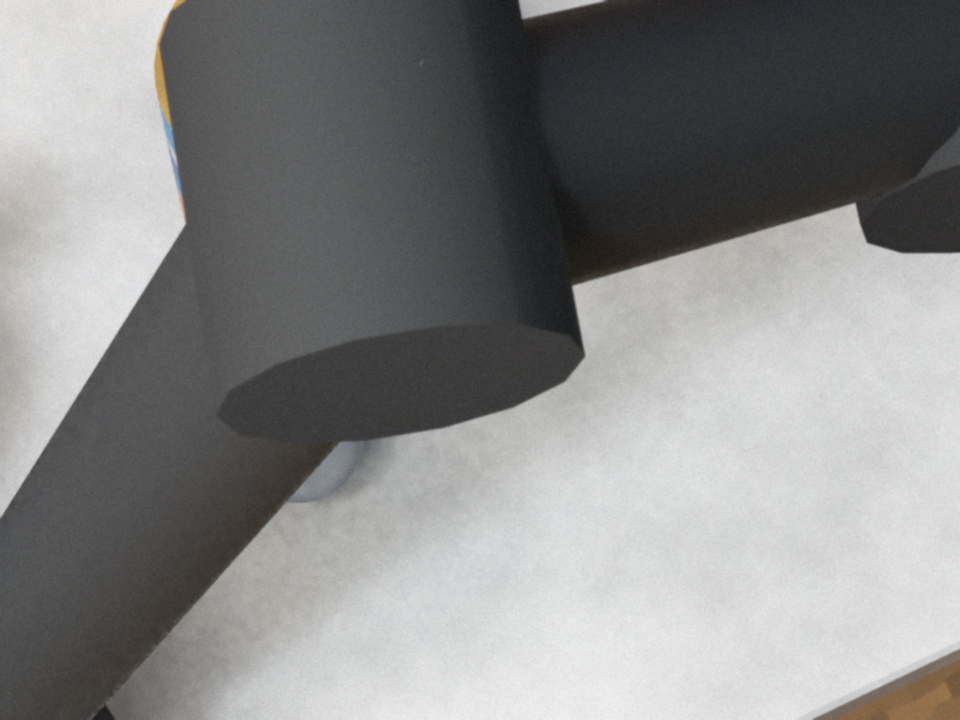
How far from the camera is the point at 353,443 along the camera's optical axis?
0.991 metres

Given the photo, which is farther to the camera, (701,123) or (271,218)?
(701,123)

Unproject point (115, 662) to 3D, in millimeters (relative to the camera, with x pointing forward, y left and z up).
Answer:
(727, 80, -67)

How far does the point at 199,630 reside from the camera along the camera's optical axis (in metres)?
1.003

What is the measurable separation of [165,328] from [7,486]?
0.457 m

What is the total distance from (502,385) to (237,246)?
0.052m

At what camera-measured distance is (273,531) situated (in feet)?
3.322

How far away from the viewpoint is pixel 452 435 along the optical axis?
102.2cm

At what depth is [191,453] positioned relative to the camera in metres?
0.593

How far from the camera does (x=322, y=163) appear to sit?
503 mm

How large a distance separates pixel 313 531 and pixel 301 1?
0.515 metres

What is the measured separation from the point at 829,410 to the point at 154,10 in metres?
0.251

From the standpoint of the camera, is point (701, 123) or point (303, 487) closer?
point (701, 123)

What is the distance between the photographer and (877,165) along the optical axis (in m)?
0.584

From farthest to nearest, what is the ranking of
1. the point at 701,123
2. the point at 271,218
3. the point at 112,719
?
the point at 112,719 > the point at 701,123 > the point at 271,218

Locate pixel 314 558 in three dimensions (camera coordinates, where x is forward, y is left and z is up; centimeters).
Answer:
(101.0, 5.1, -6.1)

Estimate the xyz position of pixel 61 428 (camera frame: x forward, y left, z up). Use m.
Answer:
(0.664, 0.084, -0.014)

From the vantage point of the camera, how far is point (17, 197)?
1.042 m

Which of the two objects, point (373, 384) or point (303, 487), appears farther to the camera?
point (303, 487)

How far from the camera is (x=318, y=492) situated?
991 mm

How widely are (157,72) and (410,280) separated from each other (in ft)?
1.498

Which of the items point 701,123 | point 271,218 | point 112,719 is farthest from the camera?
point 112,719
